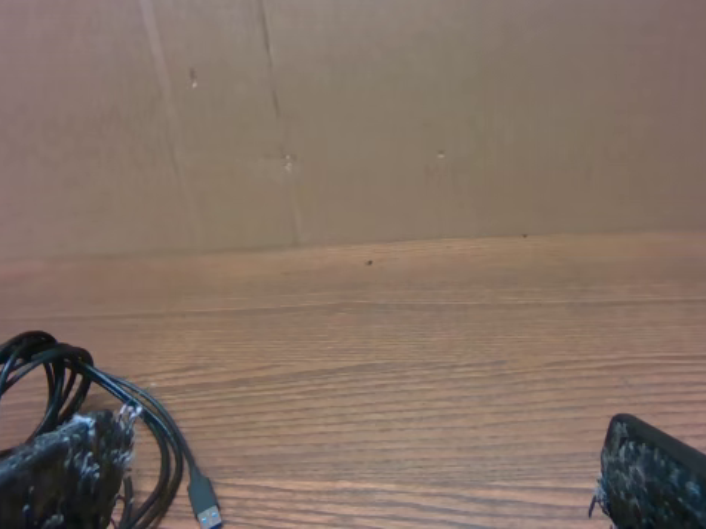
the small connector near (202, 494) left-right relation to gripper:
left
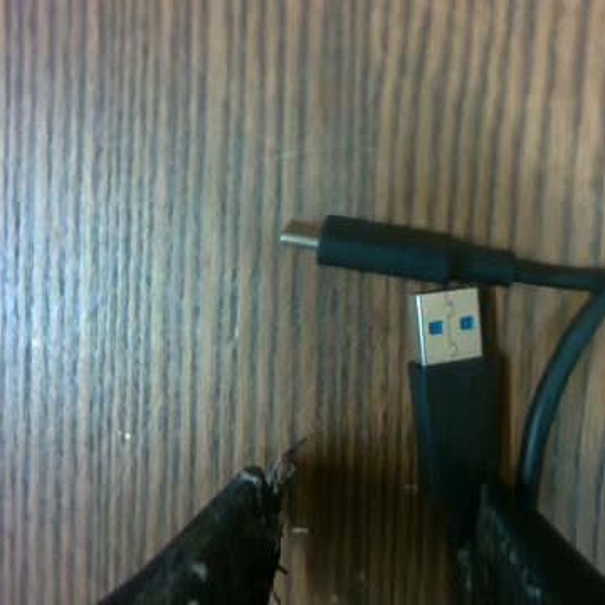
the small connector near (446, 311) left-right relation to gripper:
right
